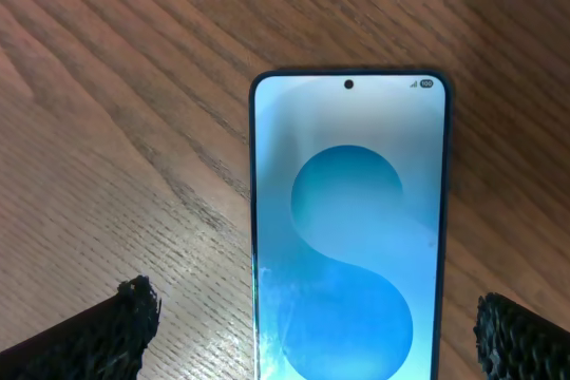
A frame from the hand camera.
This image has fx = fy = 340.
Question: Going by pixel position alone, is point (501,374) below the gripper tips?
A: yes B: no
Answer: A

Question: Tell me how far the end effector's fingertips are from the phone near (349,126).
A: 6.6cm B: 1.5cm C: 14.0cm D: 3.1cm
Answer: A

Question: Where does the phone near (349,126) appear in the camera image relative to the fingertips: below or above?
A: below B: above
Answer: B

